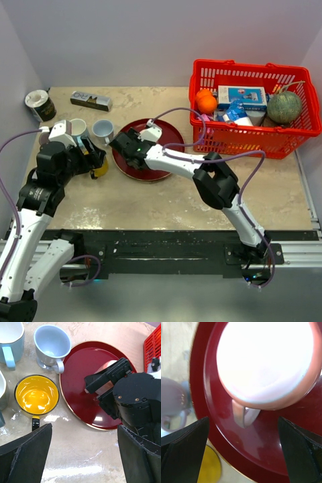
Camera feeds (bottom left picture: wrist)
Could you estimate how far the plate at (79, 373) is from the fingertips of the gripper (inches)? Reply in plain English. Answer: The gap between the jaw tips and the plate at (79, 373) is about 11.9 in.
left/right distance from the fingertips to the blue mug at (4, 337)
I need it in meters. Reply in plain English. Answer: The off-center distance of the blue mug at (4, 337) from the gripper centerline is 0.165 m to the left.
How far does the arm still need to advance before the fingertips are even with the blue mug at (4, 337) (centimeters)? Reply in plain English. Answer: The approach-axis offset between the TCP and the blue mug at (4, 337) is 19.8 cm.
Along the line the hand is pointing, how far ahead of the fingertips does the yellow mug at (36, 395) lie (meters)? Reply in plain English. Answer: Moving straight along its axis, the tool tip reaches the level of the yellow mug at (36, 395) after 0.158 m.
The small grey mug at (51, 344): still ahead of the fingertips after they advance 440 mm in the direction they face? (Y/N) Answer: N
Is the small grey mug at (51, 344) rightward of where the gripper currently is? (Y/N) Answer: N
